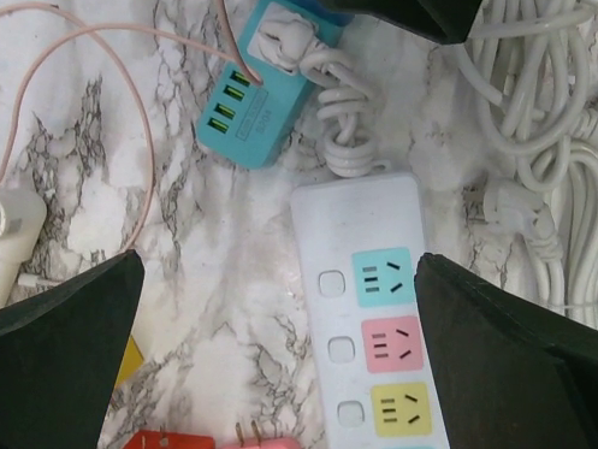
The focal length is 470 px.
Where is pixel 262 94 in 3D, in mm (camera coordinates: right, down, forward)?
(-22, -78, 280)

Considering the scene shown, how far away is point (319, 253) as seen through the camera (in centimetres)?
28.7

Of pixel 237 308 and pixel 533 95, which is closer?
pixel 533 95

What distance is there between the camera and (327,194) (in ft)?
0.92

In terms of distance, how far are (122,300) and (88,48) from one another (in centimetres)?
25.5

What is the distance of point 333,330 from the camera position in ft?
0.96

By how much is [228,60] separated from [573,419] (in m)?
0.29

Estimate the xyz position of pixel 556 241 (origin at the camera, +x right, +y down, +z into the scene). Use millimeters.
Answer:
(149, 10, 270)

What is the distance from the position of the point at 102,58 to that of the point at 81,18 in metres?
0.03

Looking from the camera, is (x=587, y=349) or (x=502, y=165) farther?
(x=502, y=165)

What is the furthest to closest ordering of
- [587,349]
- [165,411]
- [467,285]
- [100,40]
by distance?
1. [165,411]
2. [100,40]
3. [467,285]
4. [587,349]

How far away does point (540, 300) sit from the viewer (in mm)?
290

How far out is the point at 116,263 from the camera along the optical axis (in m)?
0.13

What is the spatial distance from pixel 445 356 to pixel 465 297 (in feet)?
0.07

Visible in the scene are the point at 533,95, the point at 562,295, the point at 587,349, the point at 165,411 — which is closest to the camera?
the point at 587,349

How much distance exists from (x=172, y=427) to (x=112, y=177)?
7.40 inches

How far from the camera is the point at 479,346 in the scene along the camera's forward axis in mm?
98

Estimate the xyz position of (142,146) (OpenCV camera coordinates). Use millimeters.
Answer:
(-109, -55, 327)

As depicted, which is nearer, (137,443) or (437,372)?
(437,372)

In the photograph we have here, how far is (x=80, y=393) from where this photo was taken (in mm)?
110

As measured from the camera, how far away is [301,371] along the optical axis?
1.088ft

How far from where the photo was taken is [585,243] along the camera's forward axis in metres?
0.28

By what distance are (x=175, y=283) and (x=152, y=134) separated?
0.11 m
